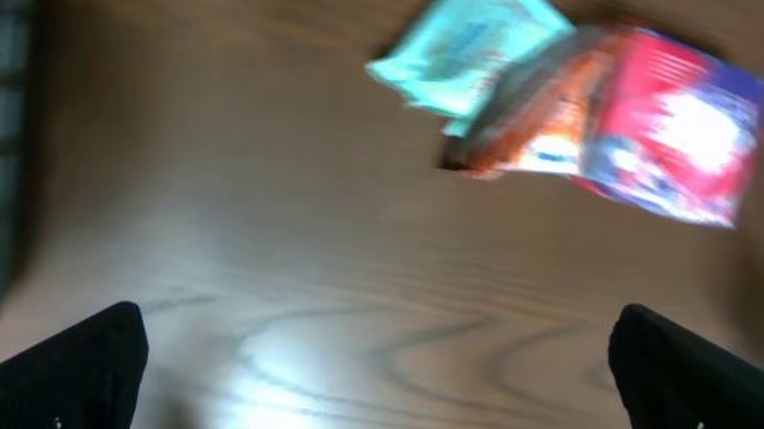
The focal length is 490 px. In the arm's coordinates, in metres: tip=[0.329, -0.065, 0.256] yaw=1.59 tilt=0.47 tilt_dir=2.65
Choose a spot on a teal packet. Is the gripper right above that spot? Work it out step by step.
Teal packet: at (489, 21)
Spot straight below the gripper: (282, 186)
Gap right in the picture: about 0.145 m
Gap up in the picture: about 0.120 m
Picture right, in the arm's axes = (cos(yaw), sin(yaw)) = (cos(1.59), sin(1.59)) = (-0.019, 1.000)
Picture up, in the arm's axes = (-sin(yaw), cos(yaw)) = (-1.000, -0.019)
Move = gap right * picture right + gap up * picture up = 0.145 * (-0.019, 1.000) + 0.120 * (-1.000, -0.019) = (-0.123, 0.143) m
Goal = tip + move = (0.329, -0.065) + (-0.123, 0.143) = (0.206, 0.078) m
Distance to move = sqrt((-0.123)^2 + 0.143^2) = 0.189 m
Lined up (within 0.02 m)? 0.189 >= 0.02, so no
